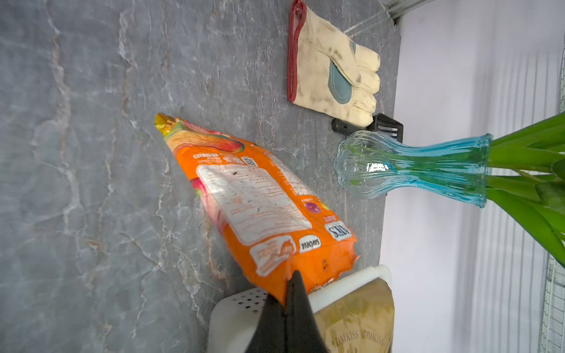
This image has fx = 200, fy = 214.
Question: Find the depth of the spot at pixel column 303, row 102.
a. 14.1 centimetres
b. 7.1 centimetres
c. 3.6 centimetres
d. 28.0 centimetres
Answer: d.

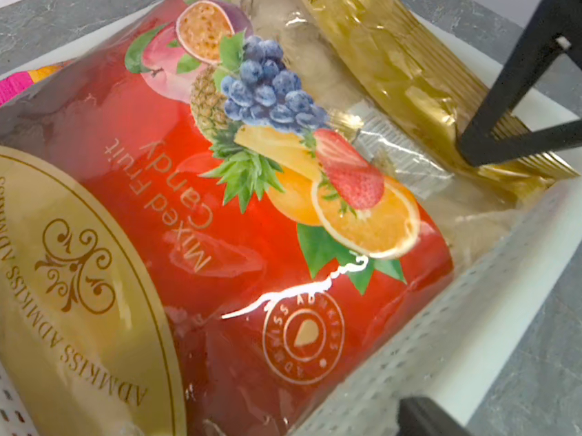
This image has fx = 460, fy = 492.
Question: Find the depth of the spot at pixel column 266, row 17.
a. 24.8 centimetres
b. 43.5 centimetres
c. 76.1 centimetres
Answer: a.

